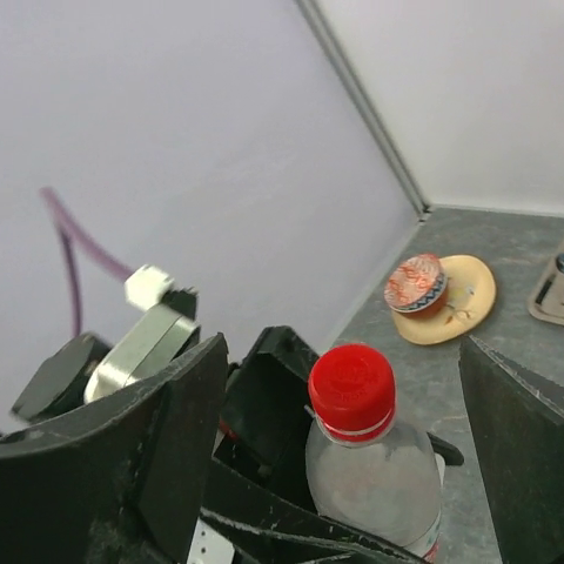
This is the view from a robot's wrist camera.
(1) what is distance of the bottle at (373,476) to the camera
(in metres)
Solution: The depth is 0.204 metres.
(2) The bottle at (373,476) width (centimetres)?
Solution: It measures about 6.3 centimetres.
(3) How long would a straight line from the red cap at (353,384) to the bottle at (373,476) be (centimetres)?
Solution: Somewhere around 6.4 centimetres.
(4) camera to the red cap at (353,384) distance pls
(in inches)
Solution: It's about 6.5 inches away.
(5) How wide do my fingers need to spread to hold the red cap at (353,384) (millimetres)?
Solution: Somewhere near 31 millimetres.
